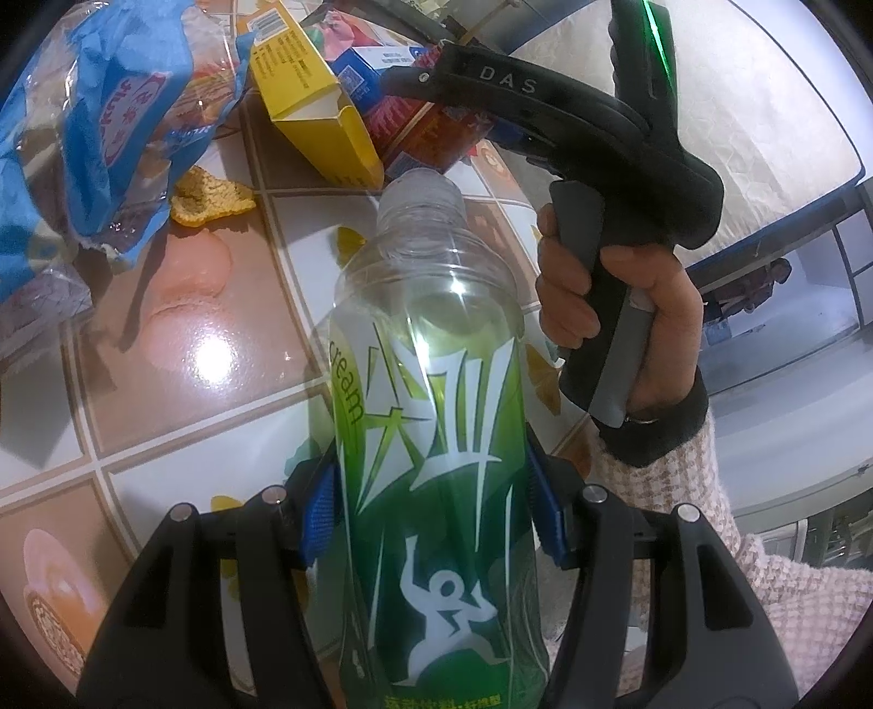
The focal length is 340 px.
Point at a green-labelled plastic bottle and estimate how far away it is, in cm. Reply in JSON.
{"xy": [441, 614], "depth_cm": 7.2}
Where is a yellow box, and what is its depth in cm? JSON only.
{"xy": [307, 104], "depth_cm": 13.7}
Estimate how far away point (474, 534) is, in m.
0.084
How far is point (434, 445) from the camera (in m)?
0.092
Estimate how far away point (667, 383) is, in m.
0.149
